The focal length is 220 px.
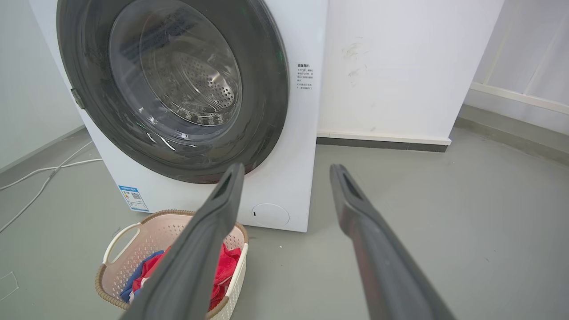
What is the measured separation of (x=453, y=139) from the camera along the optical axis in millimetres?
1208

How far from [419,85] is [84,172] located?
1.573 meters

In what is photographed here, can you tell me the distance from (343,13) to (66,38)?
2.795 ft

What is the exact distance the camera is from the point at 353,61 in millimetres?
926

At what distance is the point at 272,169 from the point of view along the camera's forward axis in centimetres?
55.7

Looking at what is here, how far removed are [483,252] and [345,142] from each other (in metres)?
0.682

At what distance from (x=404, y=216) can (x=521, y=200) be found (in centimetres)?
50.8

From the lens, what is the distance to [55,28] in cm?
43.3

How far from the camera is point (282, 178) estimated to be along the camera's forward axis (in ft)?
1.869

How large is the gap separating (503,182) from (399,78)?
2.076 feet

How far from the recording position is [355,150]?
1.124 m

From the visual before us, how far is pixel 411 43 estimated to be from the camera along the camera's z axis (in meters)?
0.862

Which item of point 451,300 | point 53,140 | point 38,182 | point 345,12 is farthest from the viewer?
point 53,140

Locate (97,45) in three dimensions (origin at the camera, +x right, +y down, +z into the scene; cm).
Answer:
(-38.4, -23.5, 44.1)

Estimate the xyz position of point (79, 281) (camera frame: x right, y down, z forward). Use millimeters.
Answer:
(-564, 343, 584)

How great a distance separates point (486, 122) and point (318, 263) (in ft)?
4.461

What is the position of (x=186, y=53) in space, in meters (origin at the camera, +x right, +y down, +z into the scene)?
(-0.211, -0.232, 0.481)

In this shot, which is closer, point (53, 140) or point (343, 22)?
point (343, 22)

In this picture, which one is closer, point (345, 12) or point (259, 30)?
point (259, 30)

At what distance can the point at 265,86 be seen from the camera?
40.1 cm

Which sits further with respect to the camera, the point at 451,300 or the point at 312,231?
the point at 312,231

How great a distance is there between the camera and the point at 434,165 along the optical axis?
101.5cm

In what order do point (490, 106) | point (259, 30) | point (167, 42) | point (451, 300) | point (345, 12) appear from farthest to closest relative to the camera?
1. point (490, 106)
2. point (345, 12)
3. point (451, 300)
4. point (167, 42)
5. point (259, 30)
